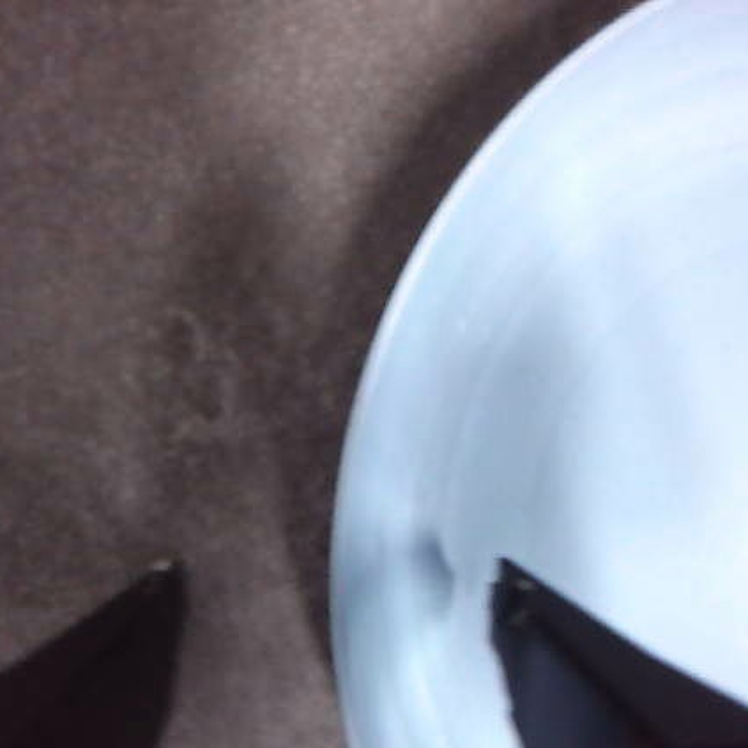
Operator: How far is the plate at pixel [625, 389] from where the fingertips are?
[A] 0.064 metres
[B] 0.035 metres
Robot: [A]
